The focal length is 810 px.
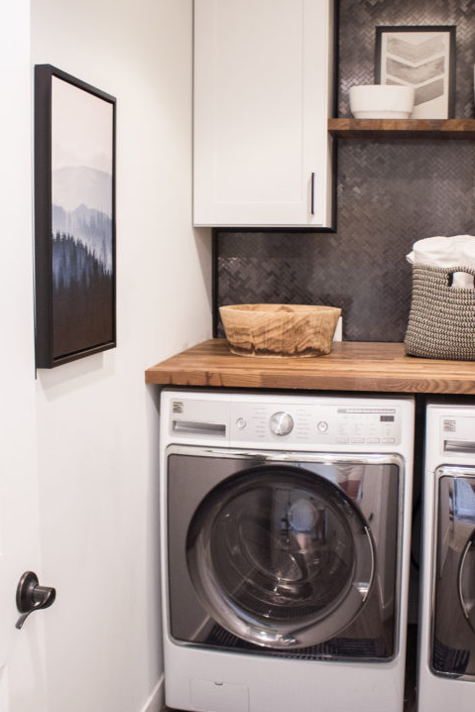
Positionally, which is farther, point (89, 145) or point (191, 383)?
point (191, 383)

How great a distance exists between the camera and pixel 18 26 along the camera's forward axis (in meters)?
1.10

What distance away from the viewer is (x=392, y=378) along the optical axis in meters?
2.22

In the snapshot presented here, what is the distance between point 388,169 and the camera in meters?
2.99

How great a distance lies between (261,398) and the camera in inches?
89.9

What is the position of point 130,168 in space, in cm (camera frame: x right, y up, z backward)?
(-28, 49, -211)

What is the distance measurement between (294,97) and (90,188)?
3.85 ft

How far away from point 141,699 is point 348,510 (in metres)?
0.80

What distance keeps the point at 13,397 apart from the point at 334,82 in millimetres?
2189

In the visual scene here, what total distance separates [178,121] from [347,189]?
759 mm

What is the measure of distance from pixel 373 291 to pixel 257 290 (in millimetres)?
441

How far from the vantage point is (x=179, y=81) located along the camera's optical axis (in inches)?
101

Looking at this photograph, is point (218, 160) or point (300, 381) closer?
point (300, 381)

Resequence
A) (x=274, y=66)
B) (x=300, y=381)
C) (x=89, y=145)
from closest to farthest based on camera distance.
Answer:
(x=89, y=145) < (x=300, y=381) < (x=274, y=66)

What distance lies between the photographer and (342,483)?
2214 mm

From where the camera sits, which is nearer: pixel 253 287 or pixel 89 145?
pixel 89 145

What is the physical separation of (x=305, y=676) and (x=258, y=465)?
0.63 m

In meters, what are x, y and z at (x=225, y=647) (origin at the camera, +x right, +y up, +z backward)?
(-0.03, -0.84, -2.38)

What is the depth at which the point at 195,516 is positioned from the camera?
7.57 ft

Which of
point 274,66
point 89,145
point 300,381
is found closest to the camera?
point 89,145

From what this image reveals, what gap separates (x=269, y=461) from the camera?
225cm

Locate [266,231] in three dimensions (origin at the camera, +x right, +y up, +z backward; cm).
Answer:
(11, 48, -310)

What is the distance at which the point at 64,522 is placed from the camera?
1.75 meters
